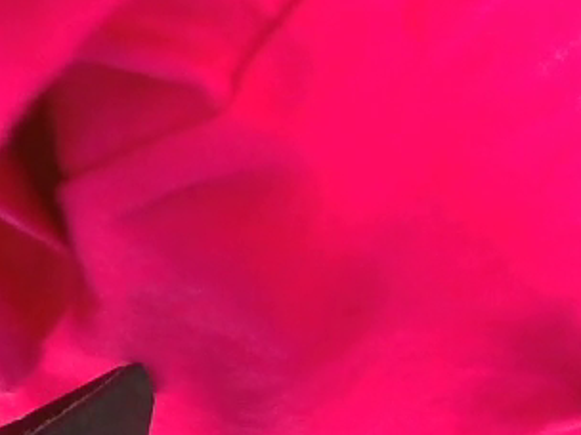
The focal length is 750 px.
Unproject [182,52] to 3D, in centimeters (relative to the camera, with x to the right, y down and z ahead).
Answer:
(-1.7, -2.6, 12.3)

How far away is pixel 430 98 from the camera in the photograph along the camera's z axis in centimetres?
12.5

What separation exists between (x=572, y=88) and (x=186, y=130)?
64 millimetres

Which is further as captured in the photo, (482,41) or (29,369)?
(29,369)

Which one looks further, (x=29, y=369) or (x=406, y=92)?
(x=29, y=369)

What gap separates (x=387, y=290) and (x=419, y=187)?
0.020m

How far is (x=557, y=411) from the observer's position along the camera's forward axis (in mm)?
142

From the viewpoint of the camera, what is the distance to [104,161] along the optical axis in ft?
0.430

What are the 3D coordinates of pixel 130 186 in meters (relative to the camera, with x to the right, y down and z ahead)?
(-0.026, -0.005, 0.131)

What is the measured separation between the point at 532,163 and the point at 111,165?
7.1 cm

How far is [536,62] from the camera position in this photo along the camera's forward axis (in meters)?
0.120

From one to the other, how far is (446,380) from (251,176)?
0.055m

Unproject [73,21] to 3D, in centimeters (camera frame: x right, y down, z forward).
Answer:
(-3.1, -2.8, 11.7)

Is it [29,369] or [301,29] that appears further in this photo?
[29,369]

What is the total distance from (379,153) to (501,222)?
25mm

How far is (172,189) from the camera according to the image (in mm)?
131

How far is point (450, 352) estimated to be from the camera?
141mm

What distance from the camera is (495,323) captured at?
0.137 meters

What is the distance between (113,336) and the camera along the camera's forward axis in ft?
0.475

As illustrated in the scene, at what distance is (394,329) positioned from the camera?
0.140m

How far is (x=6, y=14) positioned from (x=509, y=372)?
0.105 meters
